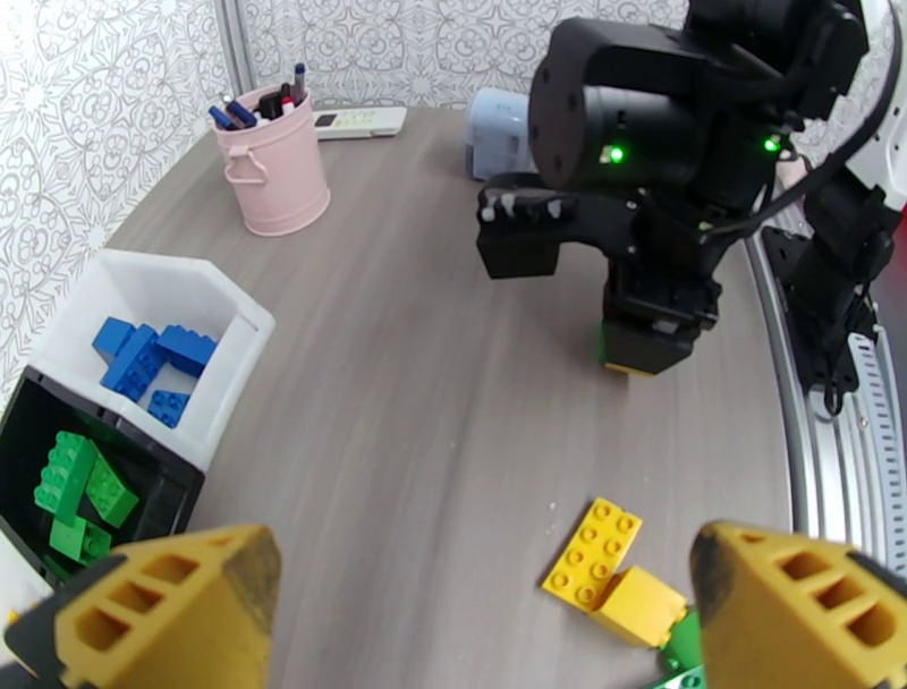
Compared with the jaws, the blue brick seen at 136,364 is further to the left in the image.
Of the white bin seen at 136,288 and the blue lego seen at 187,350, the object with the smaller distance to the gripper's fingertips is the blue lego.
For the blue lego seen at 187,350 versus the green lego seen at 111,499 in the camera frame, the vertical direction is up.
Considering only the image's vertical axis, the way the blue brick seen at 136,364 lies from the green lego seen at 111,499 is up.
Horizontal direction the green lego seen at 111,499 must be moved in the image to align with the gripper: right.
